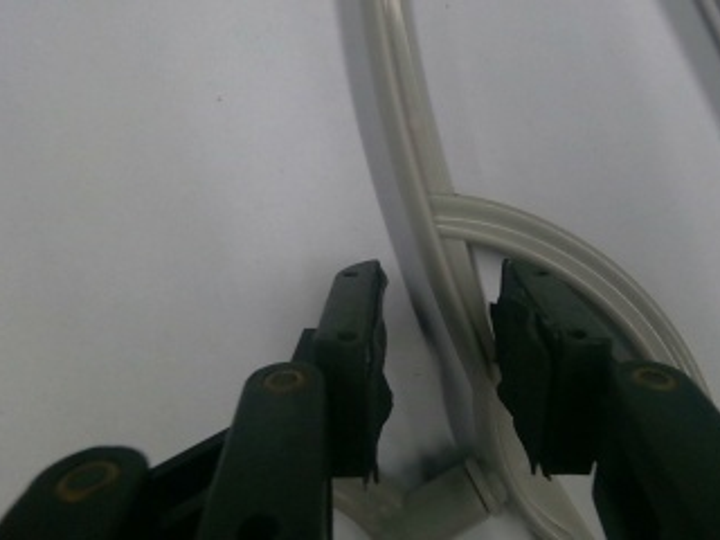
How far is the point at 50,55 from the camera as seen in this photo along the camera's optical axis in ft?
0.369

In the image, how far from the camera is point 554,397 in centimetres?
6.7

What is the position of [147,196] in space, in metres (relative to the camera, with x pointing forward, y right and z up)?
(0.113, -0.047, 0.016)

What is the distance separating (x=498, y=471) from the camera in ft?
0.321

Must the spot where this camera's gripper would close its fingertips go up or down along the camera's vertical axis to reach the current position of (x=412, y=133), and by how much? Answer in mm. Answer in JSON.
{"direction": "up", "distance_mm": 38}

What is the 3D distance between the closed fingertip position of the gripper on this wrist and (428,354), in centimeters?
1.4

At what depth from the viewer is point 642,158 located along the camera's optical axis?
0.117 meters

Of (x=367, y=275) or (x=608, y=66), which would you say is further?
(x=608, y=66)

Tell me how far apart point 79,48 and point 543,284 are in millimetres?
111

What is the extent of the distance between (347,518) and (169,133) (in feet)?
0.299

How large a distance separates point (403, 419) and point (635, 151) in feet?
0.288

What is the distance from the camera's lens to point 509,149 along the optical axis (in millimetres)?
116

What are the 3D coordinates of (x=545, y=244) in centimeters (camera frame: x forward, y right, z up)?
(10.4, 4.1, 0.6)

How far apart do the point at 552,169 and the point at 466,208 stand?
0.025 metres

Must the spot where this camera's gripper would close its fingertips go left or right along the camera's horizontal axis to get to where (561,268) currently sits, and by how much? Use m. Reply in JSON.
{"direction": "right", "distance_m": 0.024}

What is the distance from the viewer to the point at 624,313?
0.099m

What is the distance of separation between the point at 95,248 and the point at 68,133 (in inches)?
1.02

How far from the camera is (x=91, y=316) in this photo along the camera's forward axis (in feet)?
0.371

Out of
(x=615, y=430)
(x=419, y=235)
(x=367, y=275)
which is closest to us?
(x=615, y=430)

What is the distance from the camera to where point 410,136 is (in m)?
0.114

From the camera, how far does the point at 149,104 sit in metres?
0.113

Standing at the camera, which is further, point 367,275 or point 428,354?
point 428,354

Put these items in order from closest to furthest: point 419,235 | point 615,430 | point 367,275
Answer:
point 615,430 → point 367,275 → point 419,235

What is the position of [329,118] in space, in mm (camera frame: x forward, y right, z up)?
(115, -7, 35)

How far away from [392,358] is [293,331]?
0.079 ft

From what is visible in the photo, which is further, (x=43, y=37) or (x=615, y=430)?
(x=43, y=37)

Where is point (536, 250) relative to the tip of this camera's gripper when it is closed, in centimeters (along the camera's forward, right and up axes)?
(-1.0, 2.0, 1.1)
